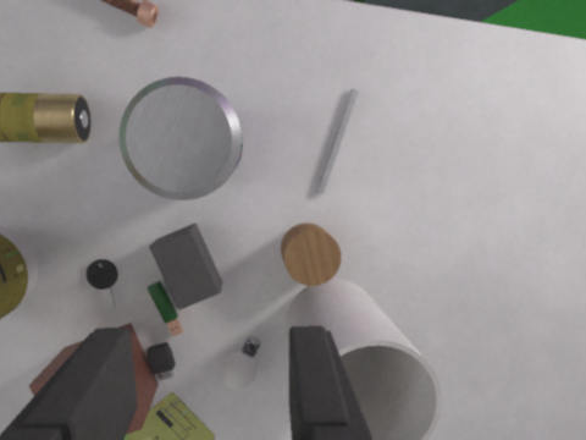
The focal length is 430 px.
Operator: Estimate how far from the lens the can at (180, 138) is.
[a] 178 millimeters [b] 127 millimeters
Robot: [a] 178 millimeters
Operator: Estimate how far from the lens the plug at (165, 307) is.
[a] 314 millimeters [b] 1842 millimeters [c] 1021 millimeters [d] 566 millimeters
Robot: [a] 314 millimeters
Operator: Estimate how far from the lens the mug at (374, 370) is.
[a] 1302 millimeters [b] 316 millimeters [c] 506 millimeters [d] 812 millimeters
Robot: [b] 316 millimeters
